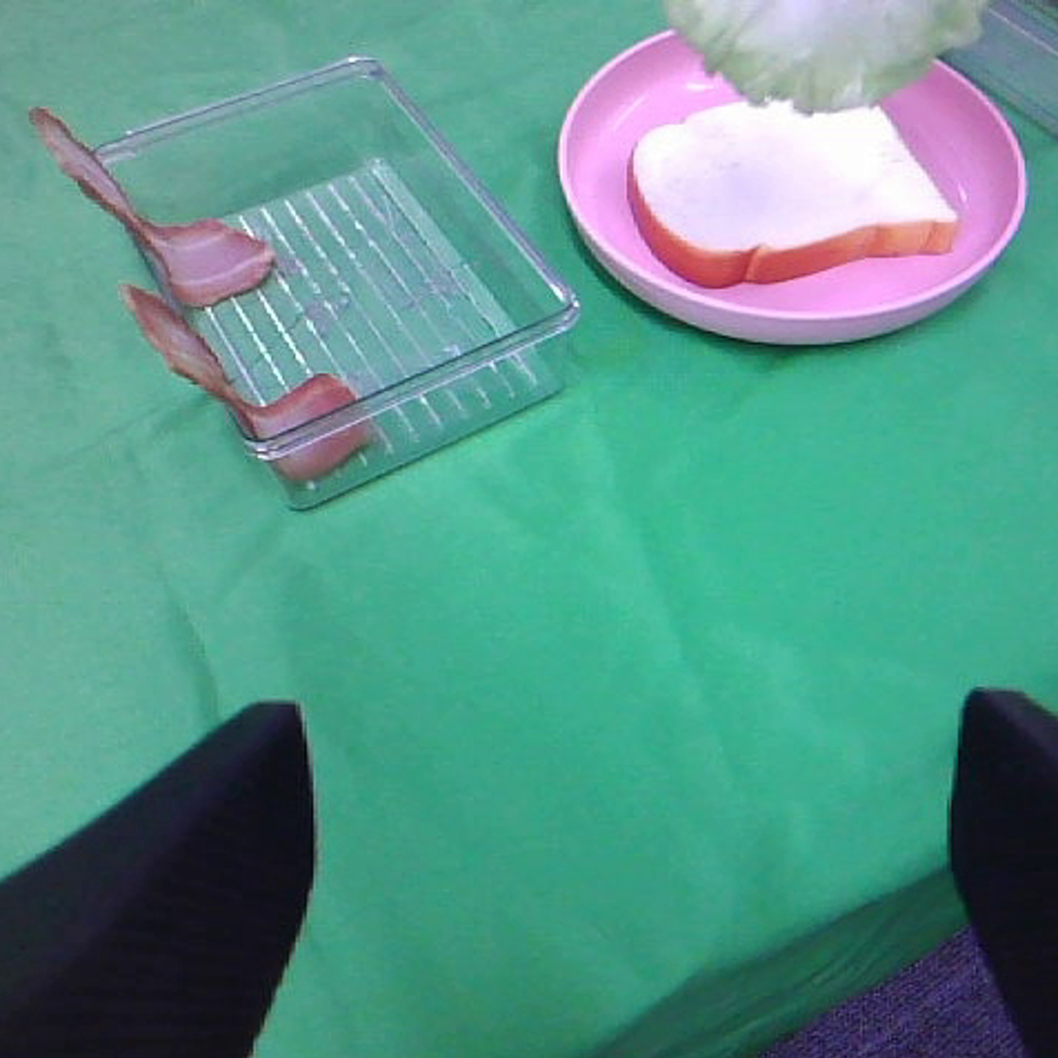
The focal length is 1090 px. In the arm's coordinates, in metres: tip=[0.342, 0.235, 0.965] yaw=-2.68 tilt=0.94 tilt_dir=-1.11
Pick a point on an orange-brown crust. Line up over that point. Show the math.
Orange-brown crust: pixel (710, 267)
Going straight down, the gripper lands at: (606, 1044)
Gap right in the picture ≈ 0.041 m
Gap up in the picture ≈ 0.299 m
Picture right, in the arm's axes = (cos(yaw), sin(yaw)) = (cos(-2.68), sin(-2.68)) = (-0.895, -0.445)
Picture up, in the arm's axes = (-sin(yaw), cos(yaw)) = (0.445, -0.895)
Move = gap right * picture right + gap up * picture up = 0.041 * (-0.895, -0.445) + 0.299 * (0.445, -0.895) = (0.096, -0.286) m
Target = tip + move = (0.342, 0.235) + (0.096, -0.286) = (0.438, -0.051) m
Length of the move = sqrt(0.096^2 + (-0.286)^2) = 0.302 m
Lined up to begin with (within 0.02 m)? 0.302 >= 0.02, so no
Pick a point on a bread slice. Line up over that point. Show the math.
Bread slice: pixel (745, 190)
Going straight down, the gripper lands at: (606, 1044)
Gap right in the picture ≈ 0.057 m
Gap up in the picture ≈ 0.338 m
Picture right, in the arm's axes = (cos(yaw), sin(yaw)) = (cos(-2.68), sin(-2.68)) = (-0.895, -0.445)
Picture up, in the arm's axes = (-sin(yaw), cos(yaw)) = (0.445, -0.895)
Move = gap right * picture right + gap up * picture up = 0.057 * (-0.895, -0.445) + 0.338 * (0.445, -0.895) = (0.099, -0.328) m
Target = tip + move = (0.342, 0.235) + (0.099, -0.328) = (0.441, -0.093) m
Length of the move = sqrt(0.099^2 + (-0.328)^2) = 0.343 m
Lined up to begin with (within 0.02 m)? 0.343 >= 0.02, so no
